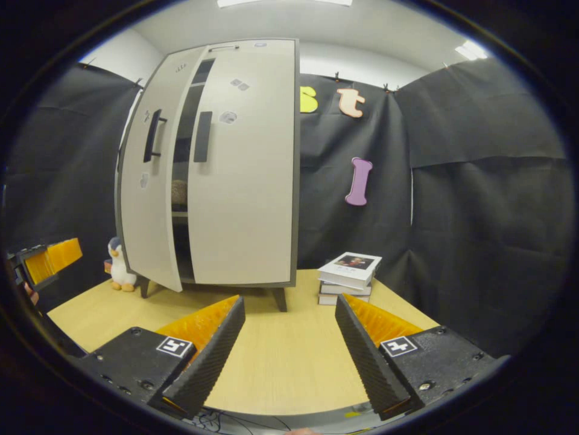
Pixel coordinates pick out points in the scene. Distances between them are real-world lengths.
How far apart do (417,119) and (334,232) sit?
37.40 inches

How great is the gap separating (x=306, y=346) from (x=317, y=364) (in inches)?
2.79

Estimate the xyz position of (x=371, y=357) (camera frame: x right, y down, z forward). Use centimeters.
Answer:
(3.9, 7.3, 6.1)

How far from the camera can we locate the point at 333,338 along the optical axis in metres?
0.39

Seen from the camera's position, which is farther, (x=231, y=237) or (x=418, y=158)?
(x=418, y=158)

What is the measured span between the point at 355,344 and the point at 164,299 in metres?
0.65

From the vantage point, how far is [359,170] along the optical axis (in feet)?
3.29

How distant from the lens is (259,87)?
0.40 metres

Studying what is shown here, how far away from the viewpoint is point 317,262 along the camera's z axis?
1066 millimetres

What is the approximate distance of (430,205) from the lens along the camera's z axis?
867 millimetres

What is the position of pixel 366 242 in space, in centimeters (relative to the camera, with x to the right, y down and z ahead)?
(45.0, 16.4, 105.9)

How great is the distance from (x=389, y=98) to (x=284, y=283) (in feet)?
4.56

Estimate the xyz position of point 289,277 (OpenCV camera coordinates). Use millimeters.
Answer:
(1, 188, 517)

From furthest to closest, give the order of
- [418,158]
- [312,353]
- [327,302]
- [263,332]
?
[418,158] > [327,302] > [263,332] > [312,353]

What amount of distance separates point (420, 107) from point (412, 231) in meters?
0.88

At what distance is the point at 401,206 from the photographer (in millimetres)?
1019

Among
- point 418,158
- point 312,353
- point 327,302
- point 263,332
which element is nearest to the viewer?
point 312,353

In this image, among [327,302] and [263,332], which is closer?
[263,332]

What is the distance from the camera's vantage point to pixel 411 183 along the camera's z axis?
1.00 metres

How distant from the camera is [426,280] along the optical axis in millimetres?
867

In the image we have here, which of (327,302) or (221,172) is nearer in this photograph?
(221,172)

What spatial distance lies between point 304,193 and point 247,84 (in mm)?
699

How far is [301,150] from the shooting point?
98.0cm
